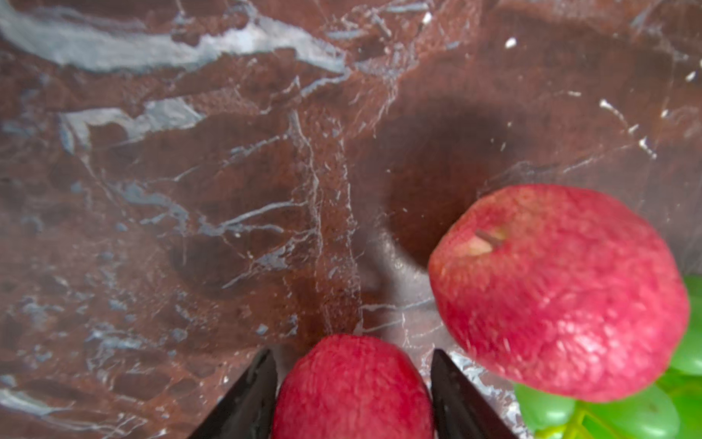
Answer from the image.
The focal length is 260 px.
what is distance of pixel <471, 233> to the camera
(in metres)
0.079 m

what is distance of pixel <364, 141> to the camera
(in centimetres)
8.7 cm

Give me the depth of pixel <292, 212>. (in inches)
3.6 in

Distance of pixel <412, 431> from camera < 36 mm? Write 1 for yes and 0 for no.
0

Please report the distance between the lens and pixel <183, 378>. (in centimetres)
10.5 cm

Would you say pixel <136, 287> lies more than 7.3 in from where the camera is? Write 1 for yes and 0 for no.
0

